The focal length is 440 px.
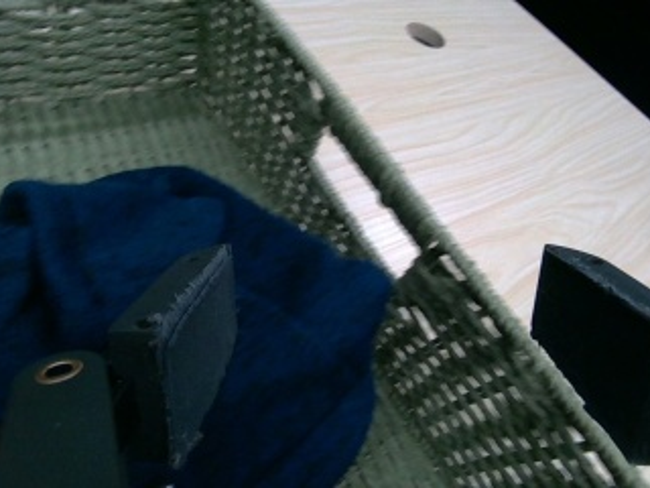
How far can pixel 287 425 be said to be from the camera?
177 mm

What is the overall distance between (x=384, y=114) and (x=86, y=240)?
0.931 ft

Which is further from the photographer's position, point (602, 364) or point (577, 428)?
point (577, 428)

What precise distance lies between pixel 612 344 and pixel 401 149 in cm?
32.2

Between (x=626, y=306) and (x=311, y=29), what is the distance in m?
0.444

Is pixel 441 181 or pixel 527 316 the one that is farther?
pixel 441 181

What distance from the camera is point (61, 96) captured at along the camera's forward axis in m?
0.300

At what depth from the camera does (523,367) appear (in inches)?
6.09

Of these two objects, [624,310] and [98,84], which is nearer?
[624,310]

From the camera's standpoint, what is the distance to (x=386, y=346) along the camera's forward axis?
23.1 centimetres

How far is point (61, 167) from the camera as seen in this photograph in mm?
274

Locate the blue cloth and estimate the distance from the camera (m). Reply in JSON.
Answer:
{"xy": [70, 253], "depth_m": 0.193}

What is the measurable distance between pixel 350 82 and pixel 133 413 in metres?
0.393

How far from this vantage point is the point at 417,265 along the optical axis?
0.186 metres

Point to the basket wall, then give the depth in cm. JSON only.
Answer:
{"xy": [445, 306], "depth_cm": 17.9}

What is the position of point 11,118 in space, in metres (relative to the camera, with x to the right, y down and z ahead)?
(-0.196, -0.078, 0.284)

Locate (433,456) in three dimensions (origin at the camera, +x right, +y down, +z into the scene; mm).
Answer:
(57, 111, 228)

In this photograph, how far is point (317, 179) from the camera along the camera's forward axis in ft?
0.771

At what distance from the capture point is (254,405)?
17.4 centimetres
